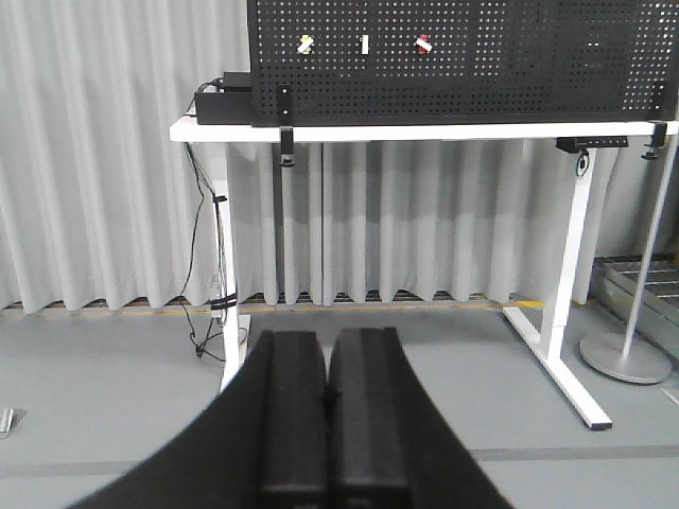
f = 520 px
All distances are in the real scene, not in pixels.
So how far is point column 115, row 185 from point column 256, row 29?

Approx. 106.6 centimeters

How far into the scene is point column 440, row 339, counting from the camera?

Approx. 189.5 centimeters

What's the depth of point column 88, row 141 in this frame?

Approx. 182.4 centimeters

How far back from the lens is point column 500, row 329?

Approx. 196.6 centimeters

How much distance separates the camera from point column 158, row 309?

Approx. 206.2 centimeters

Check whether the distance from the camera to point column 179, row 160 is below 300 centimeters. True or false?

True

